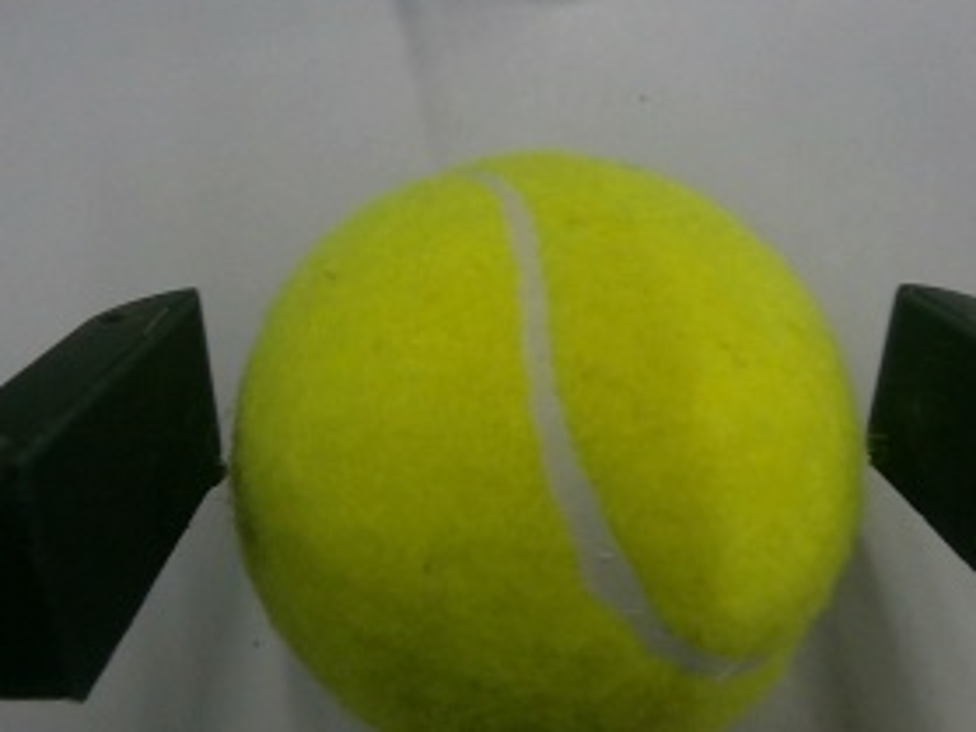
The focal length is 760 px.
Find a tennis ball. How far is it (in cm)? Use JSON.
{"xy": [547, 443], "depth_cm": 6.4}
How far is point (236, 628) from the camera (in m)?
0.119
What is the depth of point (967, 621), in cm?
10.7
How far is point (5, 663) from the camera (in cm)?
6.4
